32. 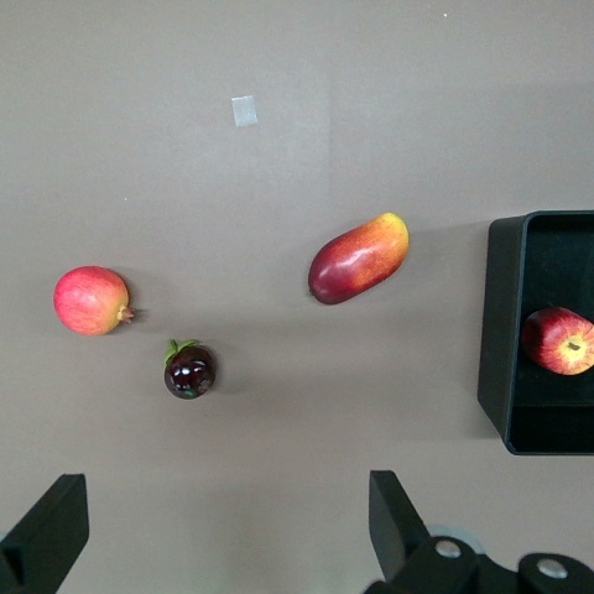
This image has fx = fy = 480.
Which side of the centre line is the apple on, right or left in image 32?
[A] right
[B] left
A
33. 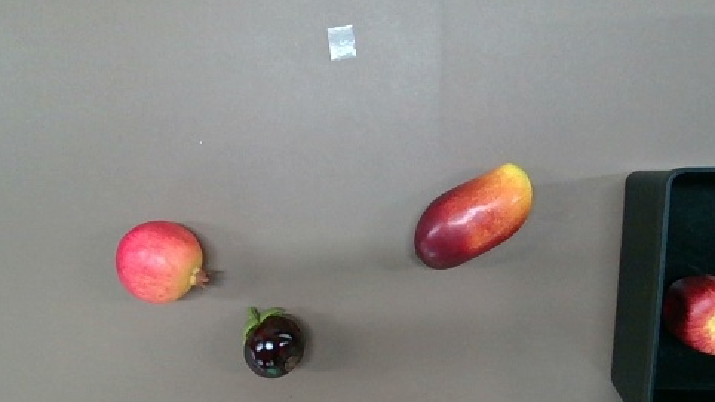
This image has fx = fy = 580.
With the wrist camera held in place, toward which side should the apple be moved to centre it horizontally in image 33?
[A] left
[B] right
A
